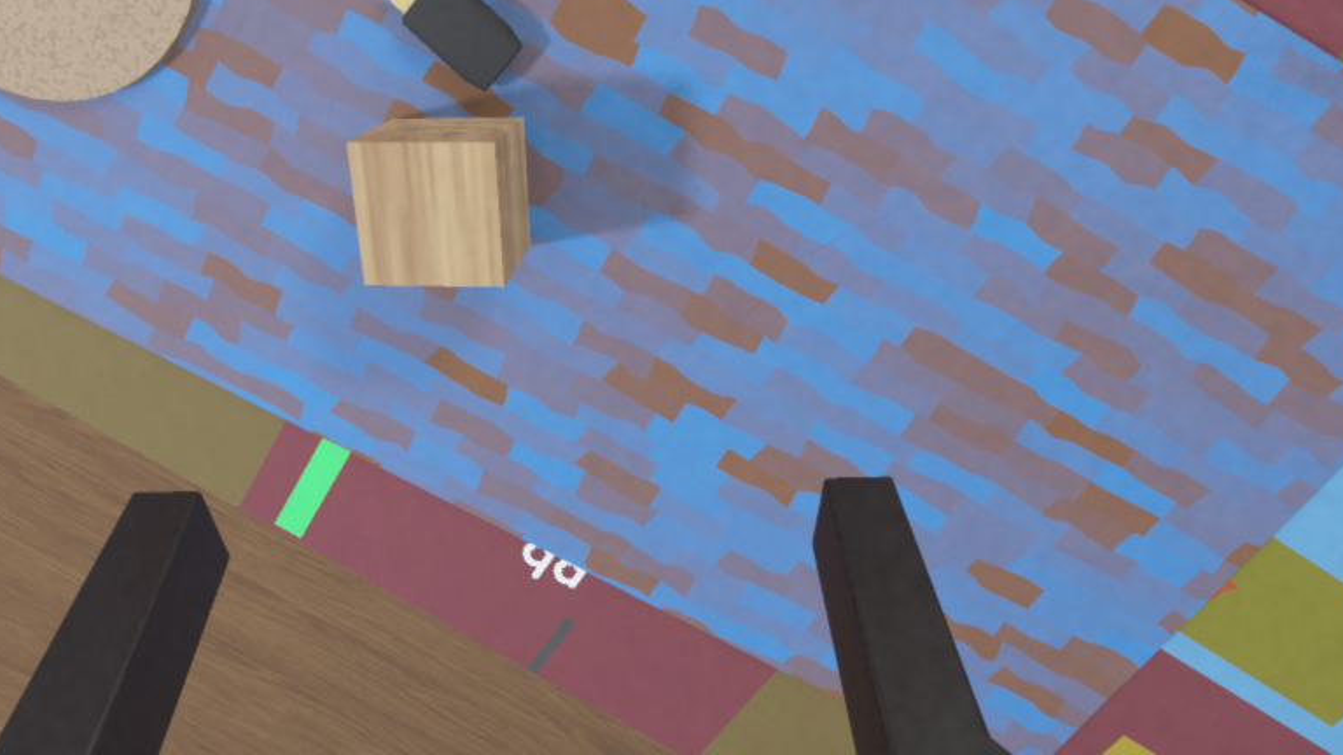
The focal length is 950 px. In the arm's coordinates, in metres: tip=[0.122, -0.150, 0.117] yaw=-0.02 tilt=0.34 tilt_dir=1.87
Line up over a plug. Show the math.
Plug: pixel (452, 21)
Spot straight below the gripper: (622, 228)
Error right in the picture ≈ -0.044 m
Error up in the picture ≈ 0.059 m
Picture right, in the arm's axes = (cos(yaw), sin(yaw)) = (cos(-0.02), sin(-0.02)) = (1.000, -0.020)
Picture up, in the arm's axes = (-sin(yaw), cos(yaw)) = (0.020, 1.000)
Move = error right · picture right + error up · picture up = -0.044 · (1.000, -0.020) + 0.059 · (0.020, 1.000) = (-0.043, 0.060) m
Goal = tip + move = (0.122, -0.150) + (-0.043, 0.060) = (0.079, -0.090) m
Distance to move = √((-0.043)² + 0.060²) = 0.074 m
Lined up to begin with (within 0.02 m)? 0.074 ≥ 0.02, so no
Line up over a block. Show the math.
Block: pixel (441, 201)
Spot straight below the gripper: (622, 228)
Error right in the picture ≈ -0.043 m
Error up in the picture ≈ 0.017 m
Picture right, in the arm's axes = (cos(yaw), sin(yaw)) = (cos(-0.02), sin(-0.02)) = (1.000, -0.020)
Picture up, in the arm's axes = (-sin(yaw), cos(yaw)) = (0.020, 1.000)
Move = error right · picture right + error up · picture up = -0.043 · (1.000, -0.020) + 0.017 · (0.020, 1.000) = (-0.043, 0.018) m
Goal = tip + move = (0.122, -0.150) + (-0.043, 0.018) = (0.079, -0.132) m
Distance to move = √((-0.043)² + 0.018²) = 0.047 m
Lined up to begin with (within 0.02 m)? 0.047 ≥ 0.02, so no
